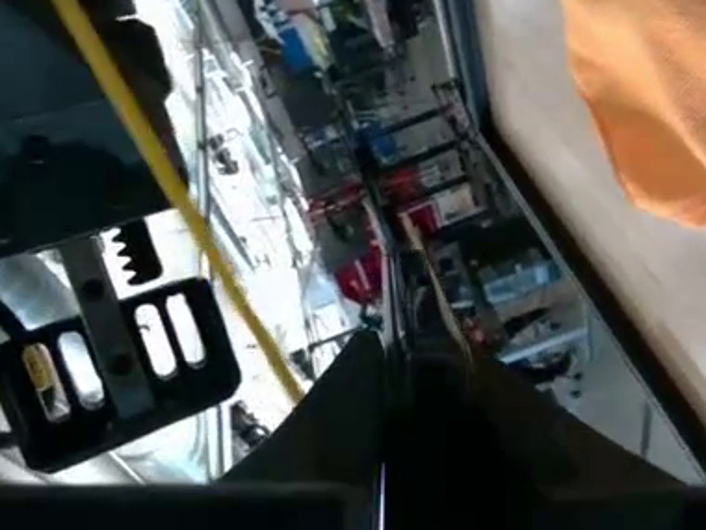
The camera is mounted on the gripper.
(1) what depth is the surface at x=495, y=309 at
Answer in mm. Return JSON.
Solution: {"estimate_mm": 4230}
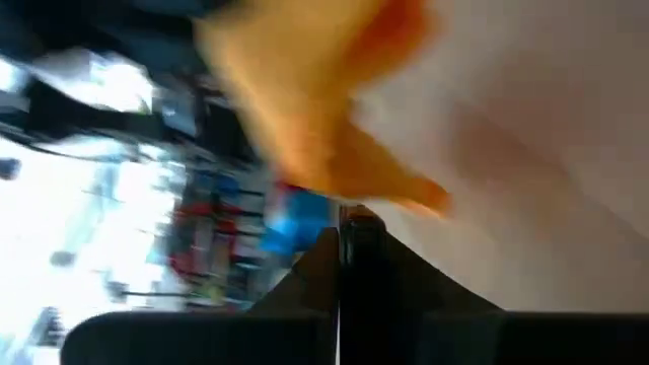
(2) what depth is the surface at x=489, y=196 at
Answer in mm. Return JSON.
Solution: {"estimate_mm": 172}
